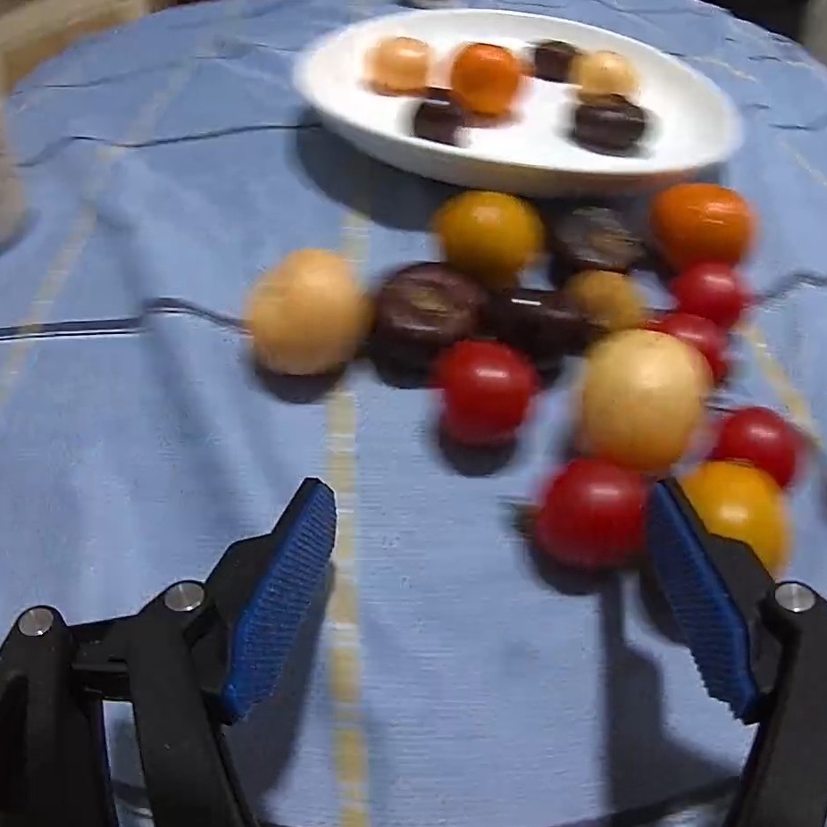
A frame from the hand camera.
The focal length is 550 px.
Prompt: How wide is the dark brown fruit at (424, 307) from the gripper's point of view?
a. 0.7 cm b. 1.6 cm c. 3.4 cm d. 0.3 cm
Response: c

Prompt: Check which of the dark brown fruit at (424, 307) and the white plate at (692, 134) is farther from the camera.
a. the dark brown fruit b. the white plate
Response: b

